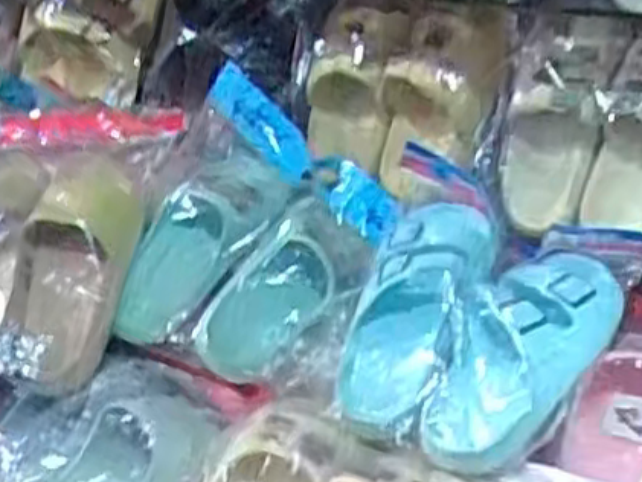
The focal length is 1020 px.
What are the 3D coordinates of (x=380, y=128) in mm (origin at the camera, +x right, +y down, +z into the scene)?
(65, -123, 1132)

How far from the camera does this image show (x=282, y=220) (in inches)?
39.09

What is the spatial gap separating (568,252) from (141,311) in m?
0.40

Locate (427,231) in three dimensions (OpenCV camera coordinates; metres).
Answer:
(0.100, -0.009, 0.969)

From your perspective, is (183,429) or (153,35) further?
(153,35)

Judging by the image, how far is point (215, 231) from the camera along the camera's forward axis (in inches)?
39.83

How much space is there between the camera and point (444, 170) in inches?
39.92

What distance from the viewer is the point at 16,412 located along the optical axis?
0.89m

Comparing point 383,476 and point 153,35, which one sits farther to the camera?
point 153,35

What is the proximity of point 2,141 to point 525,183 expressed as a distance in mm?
581

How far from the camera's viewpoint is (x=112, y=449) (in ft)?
2.86

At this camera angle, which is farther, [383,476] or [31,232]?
[31,232]

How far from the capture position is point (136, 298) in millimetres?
984

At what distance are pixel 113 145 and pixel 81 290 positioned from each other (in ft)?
0.66

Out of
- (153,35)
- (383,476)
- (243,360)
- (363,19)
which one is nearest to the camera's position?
(383,476)

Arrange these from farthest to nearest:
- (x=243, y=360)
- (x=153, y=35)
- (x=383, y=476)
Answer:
(x=153, y=35)
(x=243, y=360)
(x=383, y=476)

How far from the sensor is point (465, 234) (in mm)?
946

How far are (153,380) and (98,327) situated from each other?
7.4 cm

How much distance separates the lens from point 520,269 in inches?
36.58

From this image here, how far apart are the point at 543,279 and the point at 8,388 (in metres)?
0.49

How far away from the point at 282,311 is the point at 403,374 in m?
0.13

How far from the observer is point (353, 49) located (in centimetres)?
106.6

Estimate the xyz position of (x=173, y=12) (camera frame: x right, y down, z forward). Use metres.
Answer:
(-0.173, -0.267, 1.191)
